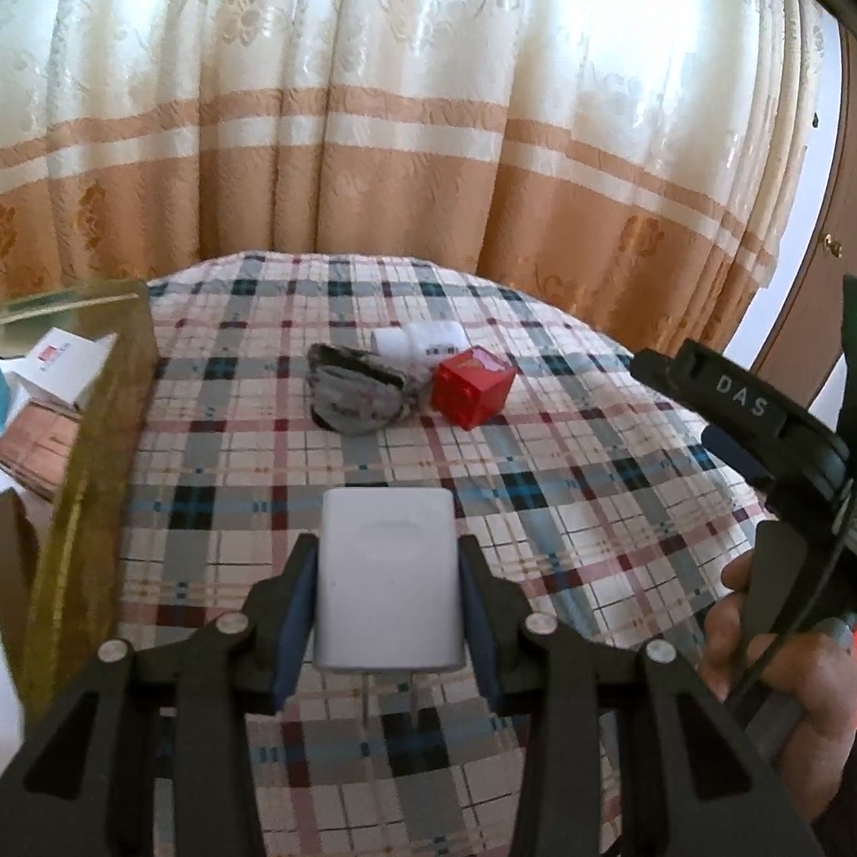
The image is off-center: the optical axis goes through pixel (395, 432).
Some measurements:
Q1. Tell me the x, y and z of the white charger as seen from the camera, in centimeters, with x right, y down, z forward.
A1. (0.1, 3.4, 9.9)

